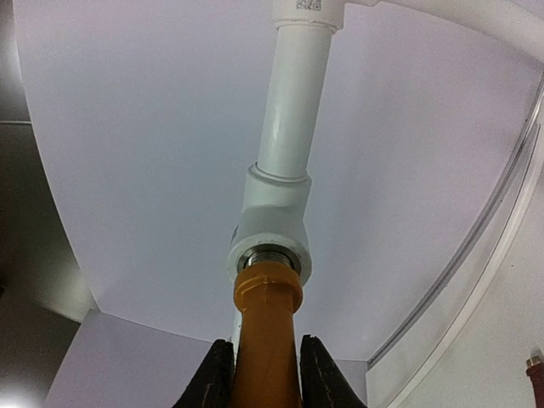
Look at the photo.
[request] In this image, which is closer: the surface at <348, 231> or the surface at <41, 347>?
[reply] surface at <348, 231>
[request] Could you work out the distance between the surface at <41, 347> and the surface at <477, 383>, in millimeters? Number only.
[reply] 1584
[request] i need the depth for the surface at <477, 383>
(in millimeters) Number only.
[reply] 330
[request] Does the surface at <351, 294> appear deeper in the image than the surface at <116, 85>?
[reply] Yes.
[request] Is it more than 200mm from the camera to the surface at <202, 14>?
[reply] Yes.
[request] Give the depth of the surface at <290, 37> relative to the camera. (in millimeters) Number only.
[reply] 109
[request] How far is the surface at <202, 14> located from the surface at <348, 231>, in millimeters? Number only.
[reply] 439
